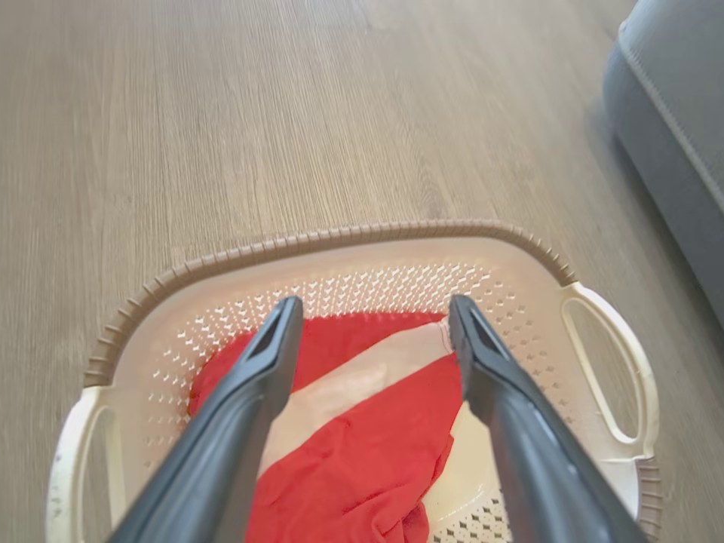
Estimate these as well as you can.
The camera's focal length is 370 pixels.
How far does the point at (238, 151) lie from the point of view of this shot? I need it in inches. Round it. around 17 inches
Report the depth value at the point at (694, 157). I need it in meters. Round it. around 0.37 meters
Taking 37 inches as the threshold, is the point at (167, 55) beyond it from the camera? no
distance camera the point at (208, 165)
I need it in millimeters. around 412 millimeters
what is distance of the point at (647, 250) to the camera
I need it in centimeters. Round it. around 47 centimeters
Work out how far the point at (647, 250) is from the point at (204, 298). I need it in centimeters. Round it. around 54 centimeters
